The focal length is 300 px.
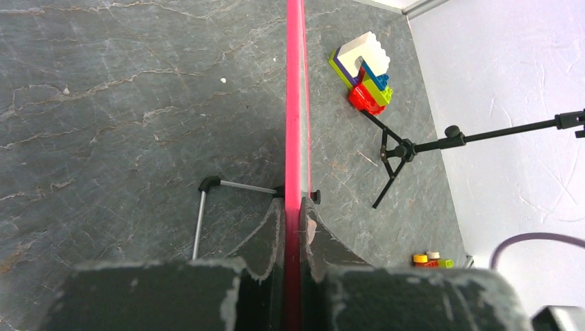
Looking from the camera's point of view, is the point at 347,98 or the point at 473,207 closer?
the point at 347,98

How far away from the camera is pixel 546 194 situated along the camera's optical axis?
2.356 feet

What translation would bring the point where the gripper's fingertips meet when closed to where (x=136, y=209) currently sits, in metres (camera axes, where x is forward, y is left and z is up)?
(0.124, 0.146, -0.022)

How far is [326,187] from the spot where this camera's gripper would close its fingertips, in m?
0.32

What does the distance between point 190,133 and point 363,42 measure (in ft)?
1.01

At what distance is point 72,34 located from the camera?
0.26 metres

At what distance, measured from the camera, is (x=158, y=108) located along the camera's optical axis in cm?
30.0

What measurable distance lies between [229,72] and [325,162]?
197mm

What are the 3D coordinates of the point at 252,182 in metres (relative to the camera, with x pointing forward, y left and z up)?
(0.368, 0.055, -0.020)

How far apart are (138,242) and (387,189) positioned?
41.2 cm

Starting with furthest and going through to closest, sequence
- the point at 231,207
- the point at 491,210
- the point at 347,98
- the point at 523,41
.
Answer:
1. the point at 491,210
2. the point at 523,41
3. the point at 347,98
4. the point at 231,207

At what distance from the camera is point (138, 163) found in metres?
0.28

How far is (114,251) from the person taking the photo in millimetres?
256

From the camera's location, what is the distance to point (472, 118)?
786mm

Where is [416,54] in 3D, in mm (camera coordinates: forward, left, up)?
(798, -321, 303)

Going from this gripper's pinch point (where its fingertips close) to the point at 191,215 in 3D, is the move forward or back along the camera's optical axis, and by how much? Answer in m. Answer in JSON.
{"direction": "forward", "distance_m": 0.159}

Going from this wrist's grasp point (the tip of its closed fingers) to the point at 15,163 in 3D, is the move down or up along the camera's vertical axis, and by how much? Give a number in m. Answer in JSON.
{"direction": "up", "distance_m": 0.021}

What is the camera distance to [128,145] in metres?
0.28

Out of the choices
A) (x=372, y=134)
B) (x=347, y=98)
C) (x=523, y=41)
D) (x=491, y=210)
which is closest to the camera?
(x=347, y=98)

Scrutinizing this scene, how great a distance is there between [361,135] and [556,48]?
503 millimetres

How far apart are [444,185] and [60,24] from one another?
2.758 feet

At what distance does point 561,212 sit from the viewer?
0.71 metres

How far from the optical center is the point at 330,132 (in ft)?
1.60

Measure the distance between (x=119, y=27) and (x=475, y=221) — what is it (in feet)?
3.02

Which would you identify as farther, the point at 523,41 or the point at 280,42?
the point at 523,41

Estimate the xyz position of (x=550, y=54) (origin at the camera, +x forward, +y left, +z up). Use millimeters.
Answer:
(656, -562, 250)

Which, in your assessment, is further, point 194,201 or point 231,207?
point 231,207
